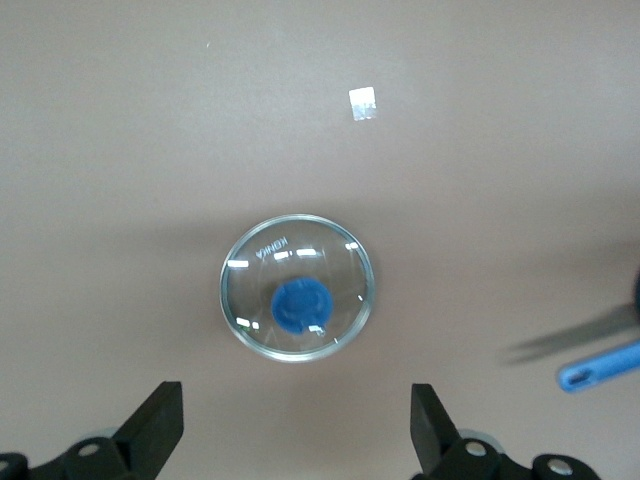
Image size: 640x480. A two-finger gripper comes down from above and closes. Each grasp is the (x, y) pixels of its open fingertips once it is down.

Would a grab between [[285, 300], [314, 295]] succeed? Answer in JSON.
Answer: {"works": false, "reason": "too_narrow"}

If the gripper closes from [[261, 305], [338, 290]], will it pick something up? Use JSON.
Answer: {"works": true}

